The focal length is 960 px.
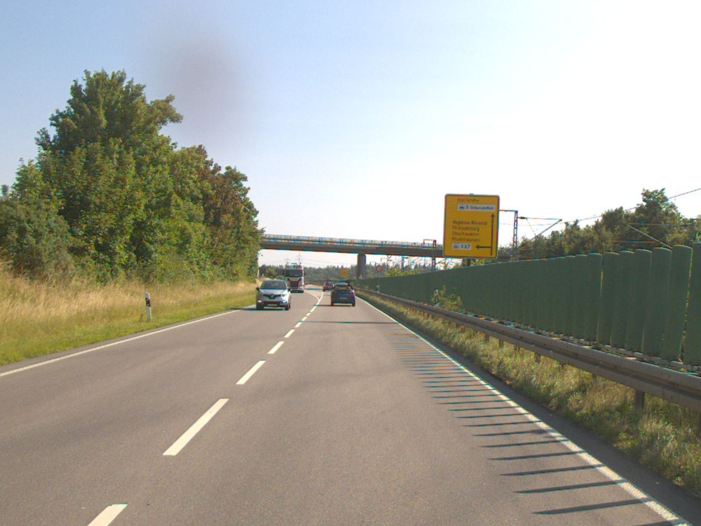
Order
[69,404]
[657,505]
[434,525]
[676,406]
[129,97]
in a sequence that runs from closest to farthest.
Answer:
[434,525] < [657,505] < [676,406] < [69,404] < [129,97]

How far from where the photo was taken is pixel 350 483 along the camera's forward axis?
752 cm

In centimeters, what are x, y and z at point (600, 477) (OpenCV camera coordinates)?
(204, 167, 781)

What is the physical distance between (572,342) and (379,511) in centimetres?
940

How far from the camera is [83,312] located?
29.1 m

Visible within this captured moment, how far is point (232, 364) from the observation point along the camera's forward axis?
57.8ft

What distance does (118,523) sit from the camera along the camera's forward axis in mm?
6174

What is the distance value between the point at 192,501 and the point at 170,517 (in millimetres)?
487

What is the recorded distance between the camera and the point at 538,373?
15.6 metres

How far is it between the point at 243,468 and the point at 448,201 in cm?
3265

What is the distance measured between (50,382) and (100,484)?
7.31m

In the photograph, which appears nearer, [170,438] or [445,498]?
[445,498]

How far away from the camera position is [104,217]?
39.6 m

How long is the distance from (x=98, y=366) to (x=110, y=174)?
25906 millimetres

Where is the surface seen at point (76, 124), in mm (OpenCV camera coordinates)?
(-13572, -6537, 48391)

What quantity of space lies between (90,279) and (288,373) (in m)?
25.3

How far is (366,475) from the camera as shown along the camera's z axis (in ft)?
25.0

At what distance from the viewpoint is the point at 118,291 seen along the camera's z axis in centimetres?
3812

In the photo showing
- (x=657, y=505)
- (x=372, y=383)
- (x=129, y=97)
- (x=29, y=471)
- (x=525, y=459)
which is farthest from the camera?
(x=129, y=97)

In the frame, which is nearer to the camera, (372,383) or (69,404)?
(69,404)

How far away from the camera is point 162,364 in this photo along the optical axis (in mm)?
17246

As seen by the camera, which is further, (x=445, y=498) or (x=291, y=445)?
(x=291, y=445)

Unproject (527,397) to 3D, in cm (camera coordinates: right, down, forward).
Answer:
(243, 175, 1309)
